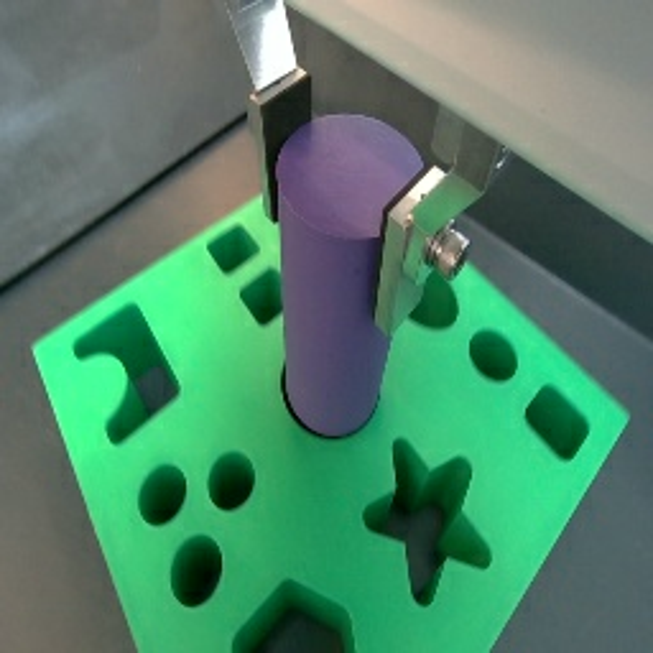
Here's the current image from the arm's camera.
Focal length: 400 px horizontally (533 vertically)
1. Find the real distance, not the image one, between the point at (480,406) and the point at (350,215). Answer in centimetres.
12.3 centimeters
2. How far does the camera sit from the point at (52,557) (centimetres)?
21.5 centimeters
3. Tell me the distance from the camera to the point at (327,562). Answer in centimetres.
16.9 centimeters
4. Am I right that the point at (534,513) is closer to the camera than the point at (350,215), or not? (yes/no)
No
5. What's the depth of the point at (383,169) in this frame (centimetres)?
13.6 centimeters
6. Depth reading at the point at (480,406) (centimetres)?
20.5 centimeters
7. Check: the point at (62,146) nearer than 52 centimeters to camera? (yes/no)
Yes
